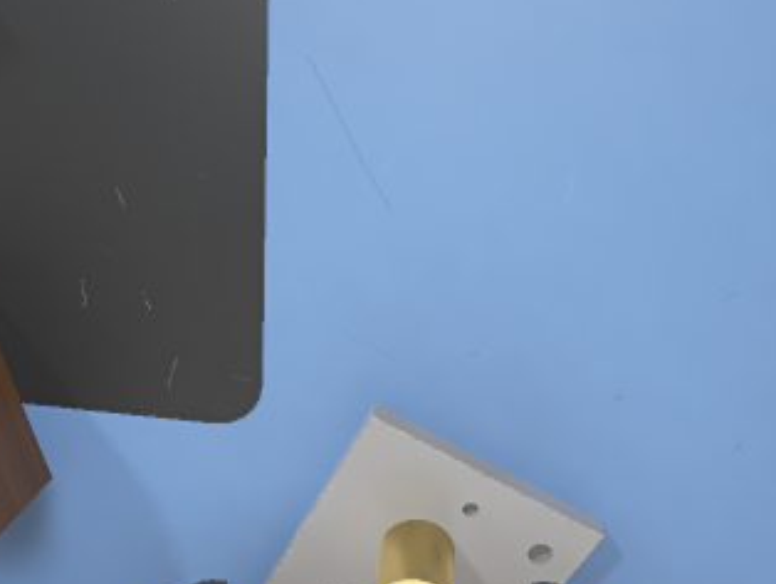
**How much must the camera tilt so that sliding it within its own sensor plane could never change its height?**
19 deg

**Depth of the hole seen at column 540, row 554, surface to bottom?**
0.005 metres

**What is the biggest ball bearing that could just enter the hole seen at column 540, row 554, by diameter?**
0.009 metres

